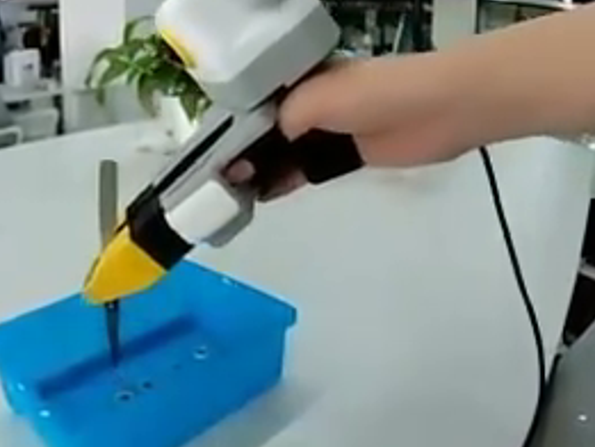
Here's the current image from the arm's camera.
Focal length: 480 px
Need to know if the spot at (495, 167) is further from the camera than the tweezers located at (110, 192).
Yes.

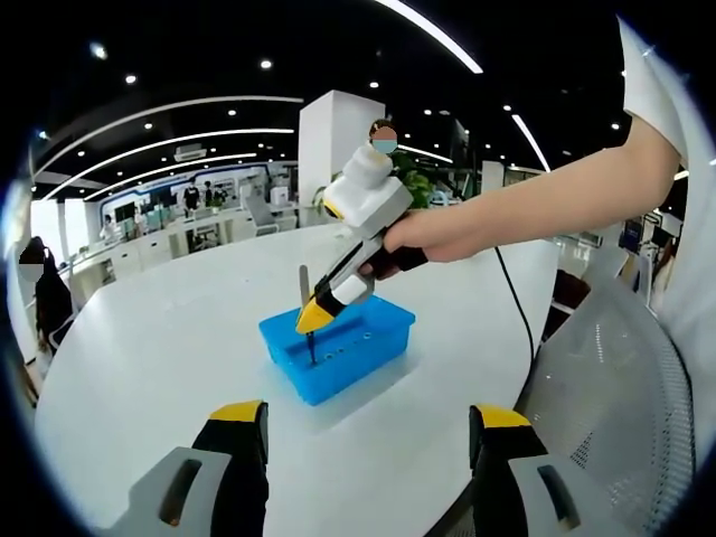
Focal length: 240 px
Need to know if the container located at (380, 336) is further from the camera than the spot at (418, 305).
No.

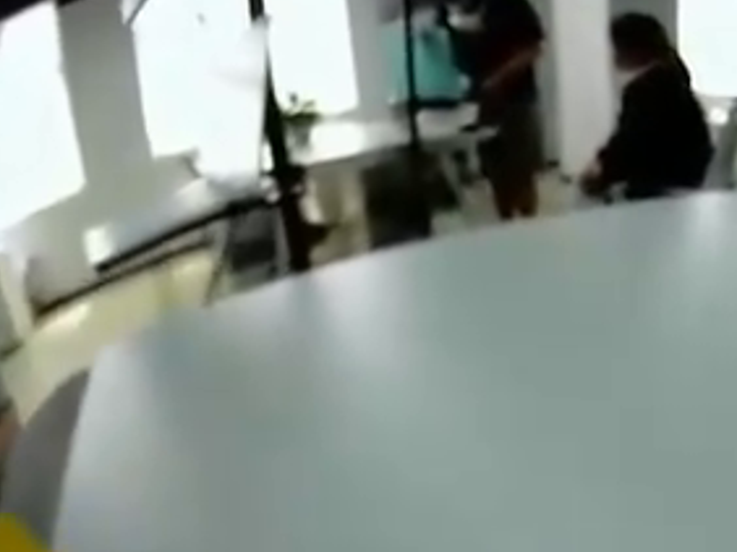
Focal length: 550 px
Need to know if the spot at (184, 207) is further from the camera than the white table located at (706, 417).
Yes.

